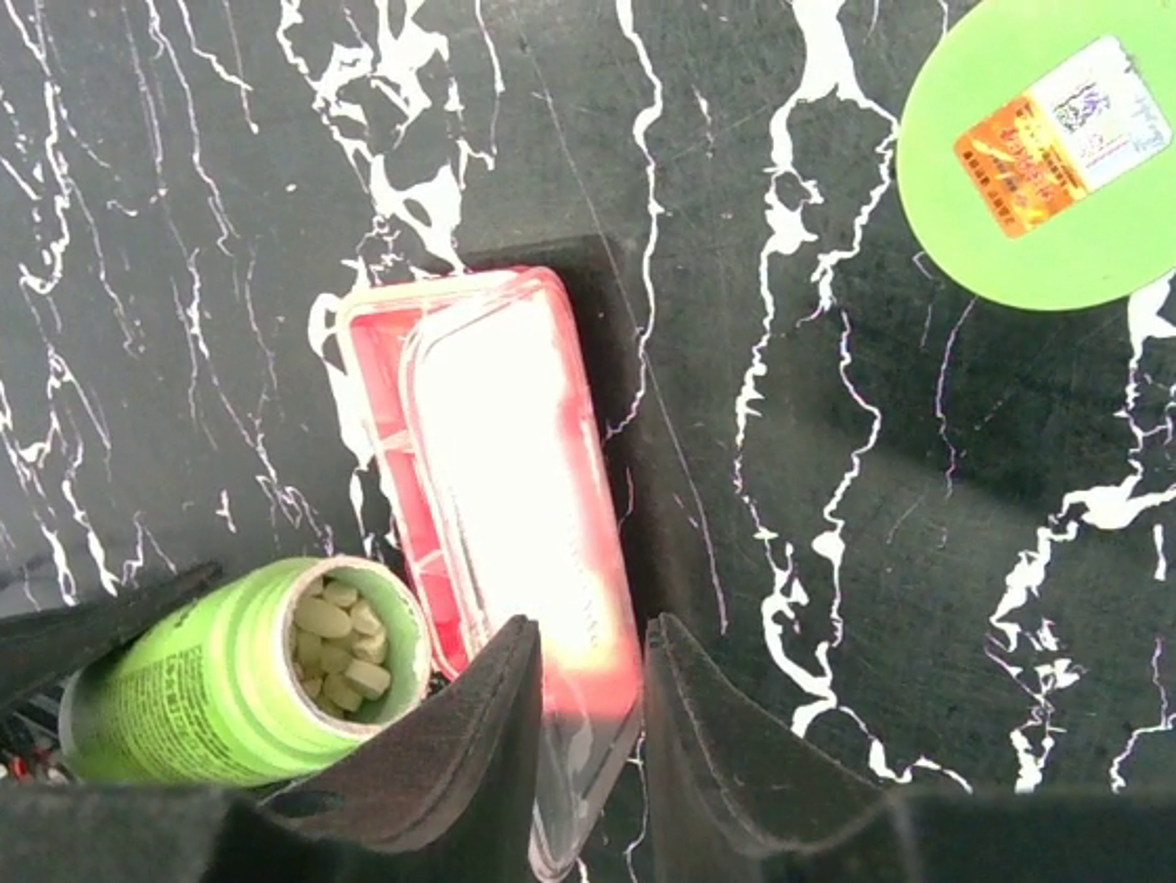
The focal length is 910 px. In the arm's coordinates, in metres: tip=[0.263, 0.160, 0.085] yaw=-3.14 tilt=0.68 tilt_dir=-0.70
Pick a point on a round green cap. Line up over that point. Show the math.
Round green cap: at (1078, 152)
Where the gripper would land: (758, 475)
Error right in the image ≈ 0.053 m
Error up in the image ≈ 0.072 m
Image right, in the arm's axes = (cos(yaw), sin(yaw)) = (cos(-3.14), sin(-3.14)) = (-1.000, -0.002)
Image up, in the arm's axes = (-sin(yaw), cos(yaw)) = (0.002, -1.000)
Move = error right × image right + error up × image up = 0.053 × (-1.000, -0.002) + 0.072 × (0.002, -1.000) = (-0.053, -0.072) m
New position = tip + move = (0.263, 0.160) + (-0.053, -0.072) = (0.210, 0.088) m
Length of the move = √((-0.053)² + (-0.072)²) = 0.089 m
Lined up already (within 0.02 m)? 0.089 ≥ 0.02, so no
